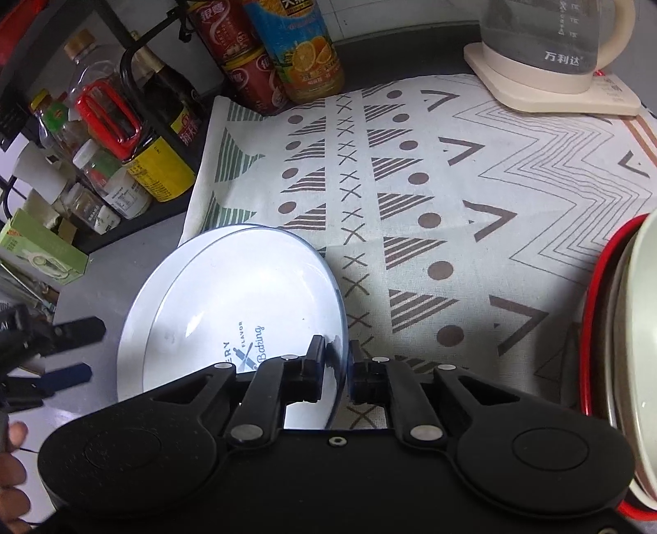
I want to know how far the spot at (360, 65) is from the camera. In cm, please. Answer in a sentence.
The spot at (360, 65) is at a depth of 33.9 centimetres.
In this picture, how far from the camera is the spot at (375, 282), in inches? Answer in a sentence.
The spot at (375, 282) is at a depth of 8.4 inches.
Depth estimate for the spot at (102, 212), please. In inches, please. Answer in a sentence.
Relative to the camera, the spot at (102, 212) sits at a depth of 13.4 inches.
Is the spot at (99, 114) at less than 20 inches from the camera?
yes
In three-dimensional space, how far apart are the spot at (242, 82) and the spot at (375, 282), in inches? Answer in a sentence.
The distance of the spot at (242, 82) from the spot at (375, 282) is about 12.0 inches.
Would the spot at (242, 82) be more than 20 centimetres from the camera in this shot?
yes
